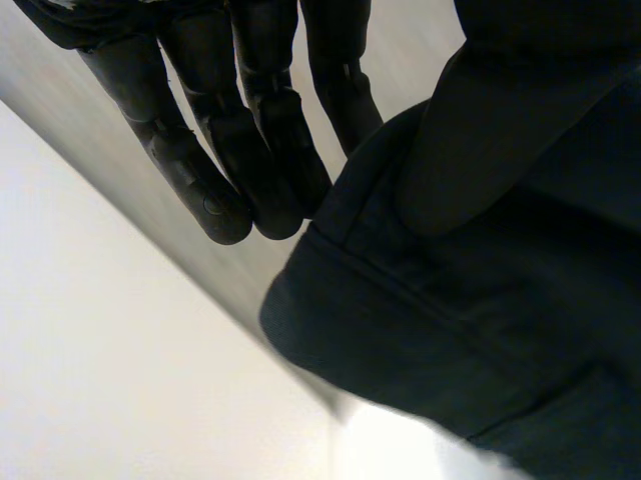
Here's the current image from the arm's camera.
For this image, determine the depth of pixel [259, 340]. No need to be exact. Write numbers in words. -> sixty-five centimetres
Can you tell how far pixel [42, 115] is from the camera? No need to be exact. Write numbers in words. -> fifty-six centimetres
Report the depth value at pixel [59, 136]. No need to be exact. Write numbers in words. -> fifty-seven centimetres
